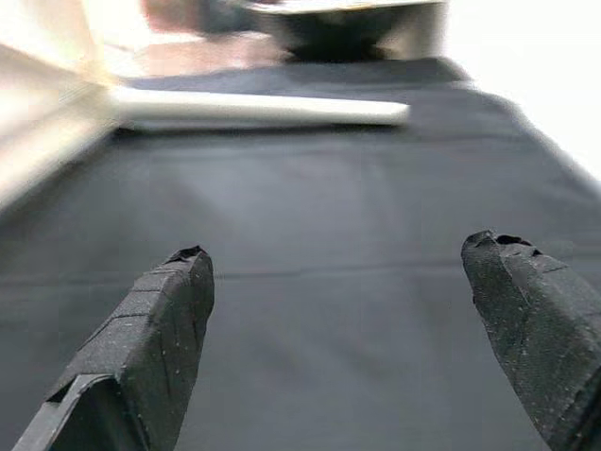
Give me the depth of the surface at (163, 228). Use cm. Digits only.
Answer:
36
Give me the depth of the surface at (338, 303). Use cm. Digits only.
Answer:
28
Give me the depth of the surface at (513, 159). Use cm. Digits only.
Answer:
44
